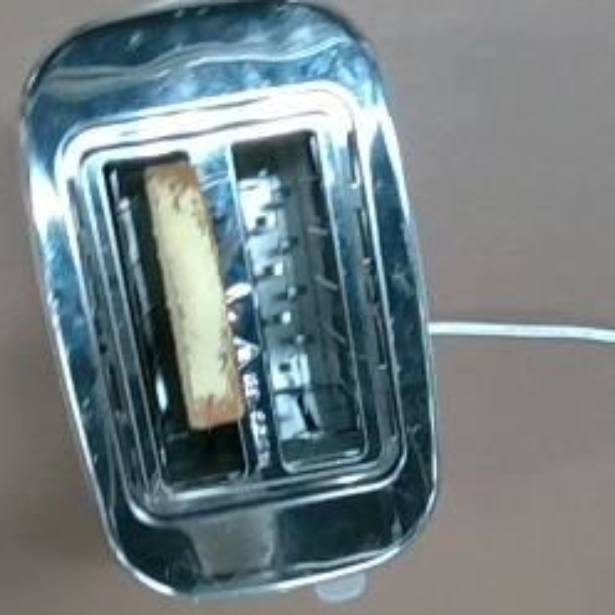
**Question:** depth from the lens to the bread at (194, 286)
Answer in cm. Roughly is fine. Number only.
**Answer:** 39

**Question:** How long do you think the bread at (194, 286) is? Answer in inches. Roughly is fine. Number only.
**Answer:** 4

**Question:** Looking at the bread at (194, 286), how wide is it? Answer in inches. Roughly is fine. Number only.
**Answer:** 1

